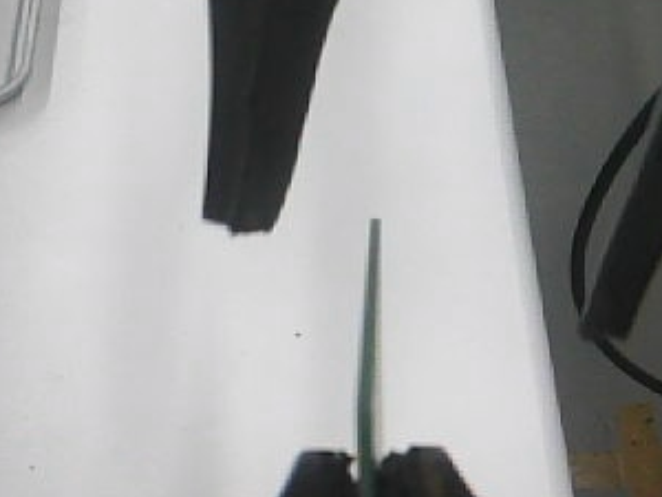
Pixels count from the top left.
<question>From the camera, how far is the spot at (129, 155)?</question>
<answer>15.9 inches</answer>
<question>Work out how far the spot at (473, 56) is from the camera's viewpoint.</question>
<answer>16.9 inches</answer>
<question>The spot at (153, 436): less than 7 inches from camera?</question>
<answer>no</answer>
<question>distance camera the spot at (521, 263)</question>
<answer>14.9 inches</answer>
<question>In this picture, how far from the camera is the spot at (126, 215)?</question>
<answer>15.4 inches</answer>
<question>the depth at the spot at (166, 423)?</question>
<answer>13.7 inches</answer>
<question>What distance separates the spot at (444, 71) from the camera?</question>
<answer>16.7 inches</answer>
